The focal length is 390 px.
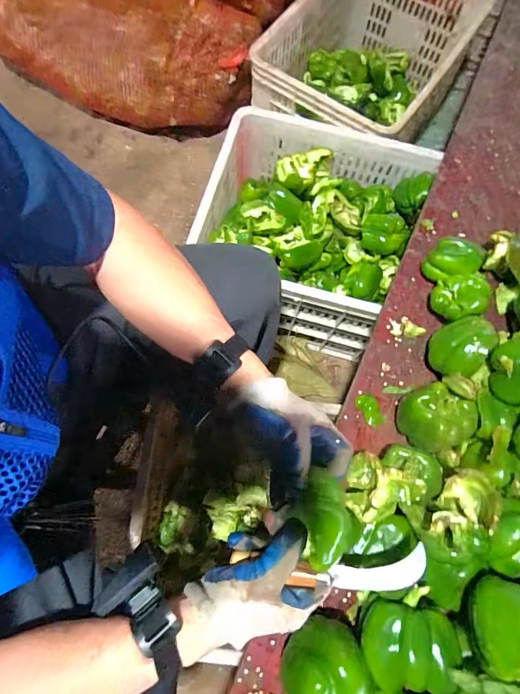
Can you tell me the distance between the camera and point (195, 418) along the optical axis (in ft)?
2.258

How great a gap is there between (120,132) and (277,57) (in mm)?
458

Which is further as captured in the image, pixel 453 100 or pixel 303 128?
pixel 453 100

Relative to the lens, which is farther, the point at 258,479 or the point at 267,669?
the point at 258,479

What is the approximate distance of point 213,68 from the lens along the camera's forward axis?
91.1 cm

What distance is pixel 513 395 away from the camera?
17.49 inches

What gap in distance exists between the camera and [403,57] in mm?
1074

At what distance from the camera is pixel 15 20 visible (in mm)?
983

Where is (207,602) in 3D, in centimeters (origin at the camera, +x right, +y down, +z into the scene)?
(-4.7, 22.6, 32.9)

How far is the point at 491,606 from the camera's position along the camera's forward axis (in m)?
0.364

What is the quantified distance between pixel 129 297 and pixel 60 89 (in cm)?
96.5

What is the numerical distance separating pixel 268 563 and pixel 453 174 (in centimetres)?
65.8

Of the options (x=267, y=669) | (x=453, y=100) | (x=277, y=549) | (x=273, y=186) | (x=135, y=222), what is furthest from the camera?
(x=453, y=100)

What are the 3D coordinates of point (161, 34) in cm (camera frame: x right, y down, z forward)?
(-24.4, -76.4, 97.6)

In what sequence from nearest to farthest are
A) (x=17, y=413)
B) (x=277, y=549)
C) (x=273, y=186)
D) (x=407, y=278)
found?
(x=17, y=413) → (x=277, y=549) → (x=407, y=278) → (x=273, y=186)

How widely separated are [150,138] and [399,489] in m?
1.091

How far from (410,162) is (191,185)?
56.7 centimetres

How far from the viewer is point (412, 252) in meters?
0.616

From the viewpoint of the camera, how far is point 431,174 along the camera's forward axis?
76.0 cm

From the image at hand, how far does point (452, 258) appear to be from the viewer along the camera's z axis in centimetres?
55.6

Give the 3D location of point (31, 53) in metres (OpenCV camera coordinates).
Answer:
(-0.575, -0.733, 0.988)

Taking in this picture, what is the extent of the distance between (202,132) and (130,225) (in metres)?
0.811

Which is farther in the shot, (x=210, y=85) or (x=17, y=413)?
(x=210, y=85)
